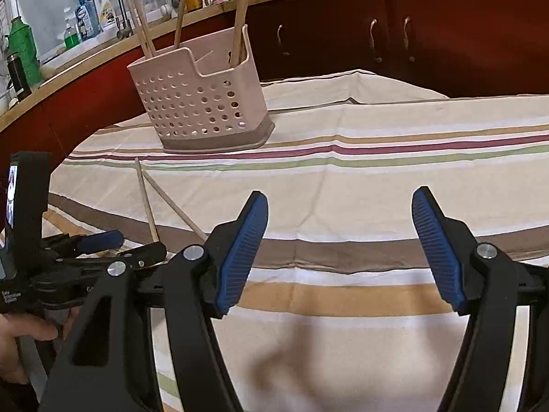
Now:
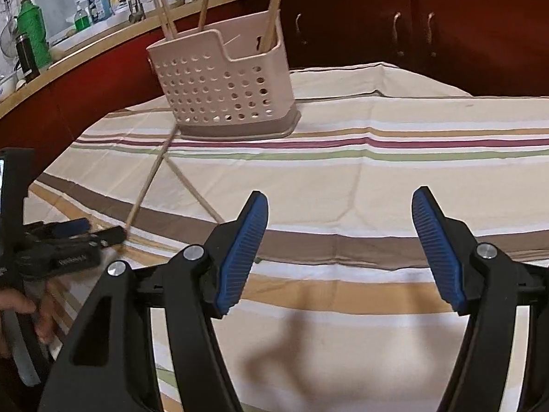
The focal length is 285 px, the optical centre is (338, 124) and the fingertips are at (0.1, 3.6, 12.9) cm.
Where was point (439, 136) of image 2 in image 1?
[408, 141]
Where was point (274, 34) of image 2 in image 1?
[243, 48]
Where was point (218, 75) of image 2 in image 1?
[192, 91]
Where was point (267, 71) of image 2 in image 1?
[236, 85]
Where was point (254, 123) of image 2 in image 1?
[228, 135]
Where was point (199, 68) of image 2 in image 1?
[174, 85]
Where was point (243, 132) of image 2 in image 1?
[218, 144]
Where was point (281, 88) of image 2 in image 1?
[253, 101]
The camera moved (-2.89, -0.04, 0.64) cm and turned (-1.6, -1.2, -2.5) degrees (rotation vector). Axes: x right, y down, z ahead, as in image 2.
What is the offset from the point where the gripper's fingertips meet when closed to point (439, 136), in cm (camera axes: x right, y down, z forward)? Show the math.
Match in image 1: (408, 141)
Lens distortion: too large to triangulate
Estimated depth ≈ 29.6 cm
Right of the camera ≈ 10.9 cm
Down from the camera ≈ 1.4 cm
Offset = (right, down, depth) - fingertips = (10.9, 1.4, 29.6) - (0.1, 3.6, 12.9) = (10.8, -2.2, 16.7) cm
Is that point where the fingertips would close? no
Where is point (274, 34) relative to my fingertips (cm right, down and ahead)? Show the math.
Match in image 1: (243, 48)
Lens distortion: too large to triangulate
Estimated depth ≈ 31.5 cm
Right of the camera ≈ -7.5 cm
Down from the camera ≈ -10.5 cm
Offset = (right, down, depth) - fingertips = (-7.5, -10.5, 31.5) - (0.1, 3.6, 12.9) = (-7.6, -14.1, 18.6) cm
Is that point where the fingertips would close? no
